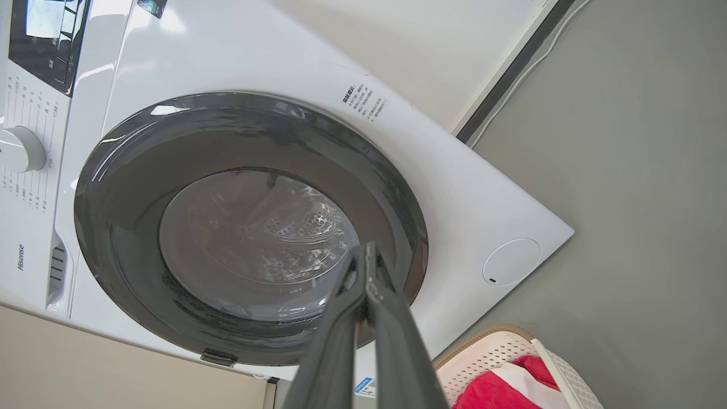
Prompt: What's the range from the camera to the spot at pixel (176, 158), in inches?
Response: around 10.7 in

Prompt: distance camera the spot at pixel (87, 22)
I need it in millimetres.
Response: around 226 mm

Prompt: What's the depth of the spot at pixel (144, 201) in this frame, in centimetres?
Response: around 29.0 cm

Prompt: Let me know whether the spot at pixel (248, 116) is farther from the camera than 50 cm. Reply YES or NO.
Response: NO

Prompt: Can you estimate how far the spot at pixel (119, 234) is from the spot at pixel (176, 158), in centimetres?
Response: around 11.8 cm

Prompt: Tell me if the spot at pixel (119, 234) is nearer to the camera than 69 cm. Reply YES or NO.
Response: YES

